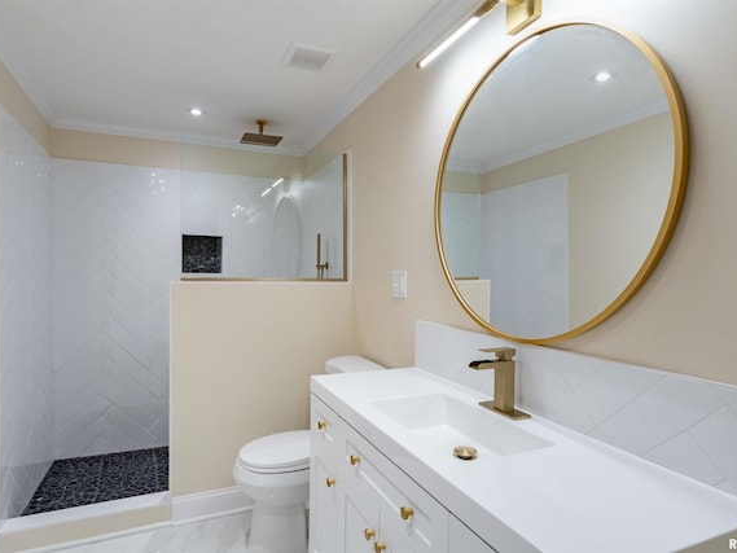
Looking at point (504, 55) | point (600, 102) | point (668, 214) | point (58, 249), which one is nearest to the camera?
point (668, 214)

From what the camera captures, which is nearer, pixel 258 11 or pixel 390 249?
pixel 258 11

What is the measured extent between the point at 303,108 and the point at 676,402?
262cm

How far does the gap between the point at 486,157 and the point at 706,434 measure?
1.06 m

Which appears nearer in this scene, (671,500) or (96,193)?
(671,500)

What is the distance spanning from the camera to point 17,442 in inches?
90.3

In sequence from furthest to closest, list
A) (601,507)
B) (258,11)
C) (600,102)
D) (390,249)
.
(390,249) → (258,11) → (600,102) → (601,507)

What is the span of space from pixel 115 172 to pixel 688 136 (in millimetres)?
3455

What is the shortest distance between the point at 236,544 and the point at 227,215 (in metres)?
1.94

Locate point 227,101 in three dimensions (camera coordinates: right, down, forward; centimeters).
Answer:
(-91, -112, 275)

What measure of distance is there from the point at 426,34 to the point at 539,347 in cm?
143

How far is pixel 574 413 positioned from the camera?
120 centimetres

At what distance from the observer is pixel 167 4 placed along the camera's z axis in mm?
1752

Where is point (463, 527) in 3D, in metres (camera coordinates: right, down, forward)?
(0.18, 0.49, 0.85)

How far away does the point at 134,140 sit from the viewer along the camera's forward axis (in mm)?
3248

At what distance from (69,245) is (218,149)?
1297 millimetres

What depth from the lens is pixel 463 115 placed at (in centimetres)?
166

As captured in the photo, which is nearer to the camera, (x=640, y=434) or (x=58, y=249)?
(x=640, y=434)

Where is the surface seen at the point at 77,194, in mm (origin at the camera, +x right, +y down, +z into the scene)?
(-2132, -596, 3097)

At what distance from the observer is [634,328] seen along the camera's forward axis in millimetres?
1070

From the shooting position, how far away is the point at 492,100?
1.53 metres

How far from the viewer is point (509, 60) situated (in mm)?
1446

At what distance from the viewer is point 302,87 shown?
2.56m
